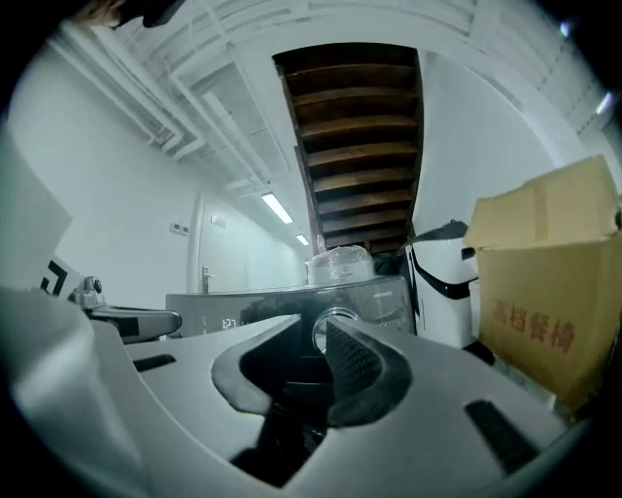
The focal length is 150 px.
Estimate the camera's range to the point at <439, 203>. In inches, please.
45.3 in.
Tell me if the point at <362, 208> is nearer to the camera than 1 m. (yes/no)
No.
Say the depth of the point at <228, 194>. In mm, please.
2046 mm.
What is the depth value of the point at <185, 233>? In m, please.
1.244 m.
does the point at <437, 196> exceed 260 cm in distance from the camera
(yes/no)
No.
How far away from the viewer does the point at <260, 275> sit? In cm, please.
269.5 cm.
